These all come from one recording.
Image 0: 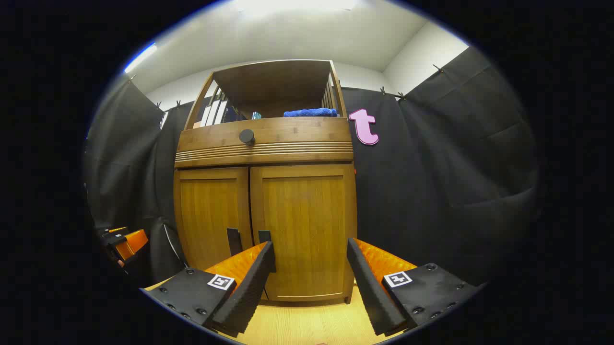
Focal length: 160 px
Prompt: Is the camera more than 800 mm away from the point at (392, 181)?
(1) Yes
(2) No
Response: (1)

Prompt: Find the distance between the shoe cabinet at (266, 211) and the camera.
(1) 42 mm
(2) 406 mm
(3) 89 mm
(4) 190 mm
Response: (2)

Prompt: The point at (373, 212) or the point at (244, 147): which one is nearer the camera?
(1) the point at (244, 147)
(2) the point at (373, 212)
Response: (1)

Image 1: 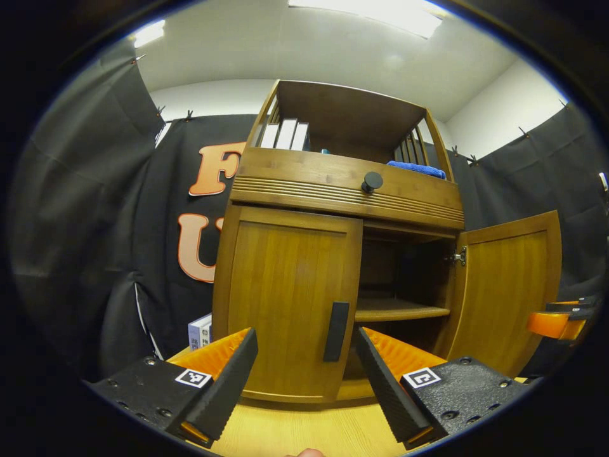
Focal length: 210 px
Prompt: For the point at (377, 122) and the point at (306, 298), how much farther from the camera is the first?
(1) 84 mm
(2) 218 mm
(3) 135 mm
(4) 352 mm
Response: (4)

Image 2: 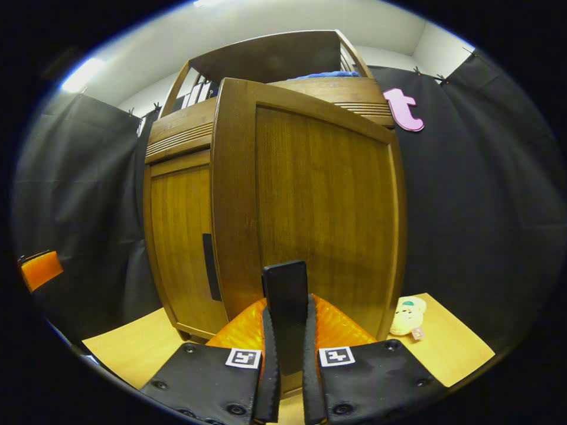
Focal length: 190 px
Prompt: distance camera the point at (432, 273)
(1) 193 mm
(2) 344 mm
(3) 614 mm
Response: (3)

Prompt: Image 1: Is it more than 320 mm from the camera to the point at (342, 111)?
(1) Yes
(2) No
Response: (1)

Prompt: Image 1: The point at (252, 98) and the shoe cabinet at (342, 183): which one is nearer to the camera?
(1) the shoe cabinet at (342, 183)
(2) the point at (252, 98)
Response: (1)

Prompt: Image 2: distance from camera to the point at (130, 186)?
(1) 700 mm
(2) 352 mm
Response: (1)

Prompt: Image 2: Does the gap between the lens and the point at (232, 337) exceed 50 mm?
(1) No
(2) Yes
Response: (2)

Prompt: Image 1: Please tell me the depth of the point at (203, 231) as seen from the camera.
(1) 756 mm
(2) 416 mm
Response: (1)

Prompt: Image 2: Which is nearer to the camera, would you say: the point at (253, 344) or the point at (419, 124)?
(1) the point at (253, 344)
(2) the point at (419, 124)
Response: (1)

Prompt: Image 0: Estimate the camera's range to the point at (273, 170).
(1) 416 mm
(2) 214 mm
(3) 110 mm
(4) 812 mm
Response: (1)

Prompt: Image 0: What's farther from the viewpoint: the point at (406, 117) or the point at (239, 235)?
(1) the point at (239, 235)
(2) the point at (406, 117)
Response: (2)

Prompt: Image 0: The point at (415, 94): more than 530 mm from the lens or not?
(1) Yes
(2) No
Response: (1)

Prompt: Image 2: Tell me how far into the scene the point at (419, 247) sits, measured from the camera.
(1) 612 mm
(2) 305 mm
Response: (1)

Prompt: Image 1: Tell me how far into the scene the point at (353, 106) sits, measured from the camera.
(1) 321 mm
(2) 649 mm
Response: (2)

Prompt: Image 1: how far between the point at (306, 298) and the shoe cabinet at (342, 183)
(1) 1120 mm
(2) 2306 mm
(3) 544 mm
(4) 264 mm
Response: (4)

